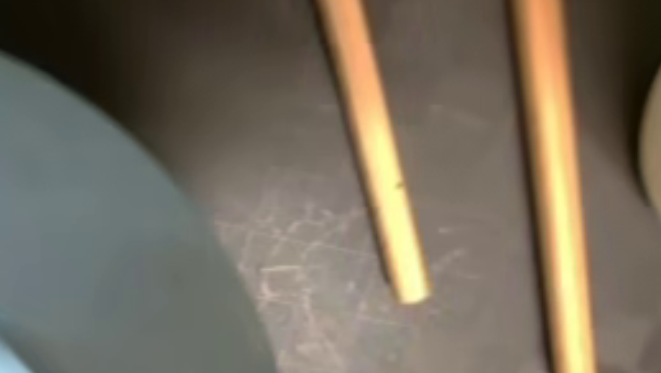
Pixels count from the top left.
The camera sees pixel (488, 144) at a depth of 15.5 cm.
Relative to the camera, pixel (343, 223) sits at a depth of 15.3 cm.
A string stretched from pixel (486, 233) to pixel (488, 144) would measure 1.7 cm.
From pixel (527, 103) to pixel (343, 223) it is 3.9 cm.
Looking at pixel (126, 295) and pixel (527, 103), what sits nearer the lens is pixel (126, 295).
From the lens, pixel (593, 223) is about 16.5 cm away.
The camera is separated from pixel (156, 346) by 6.9 cm.
By my estimate, pixel (486, 233) is 16.0 cm from the camera.
